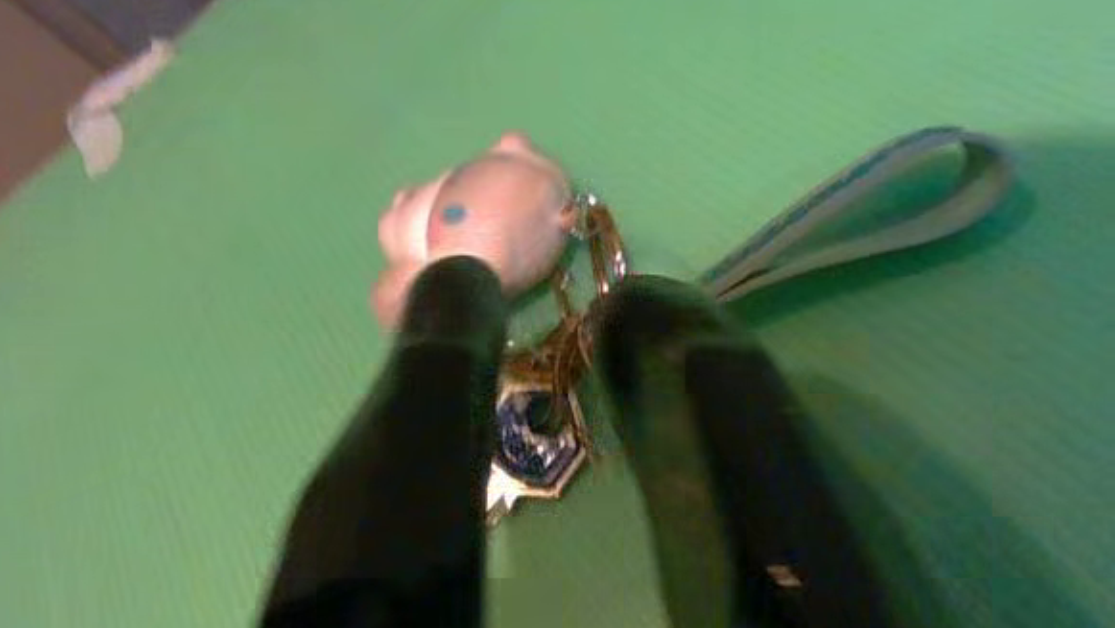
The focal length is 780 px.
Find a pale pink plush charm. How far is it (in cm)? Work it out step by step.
Position in the image: (498, 210)
Edge pixels: (374, 287), (569, 183)
Size in the image = sqrt((569 - 374)**2 + (287 - 183)**2) = 221 px
True size ~ 4.2 cm
Distance from the camera = focal length * true size / size in the image = 780 * 4.2 / 221 = 14.8 cm
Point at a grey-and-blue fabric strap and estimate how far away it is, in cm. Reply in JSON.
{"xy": [780, 250], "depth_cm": 12.4}
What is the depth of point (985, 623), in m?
0.093
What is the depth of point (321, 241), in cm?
19.4
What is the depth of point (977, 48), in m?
0.133
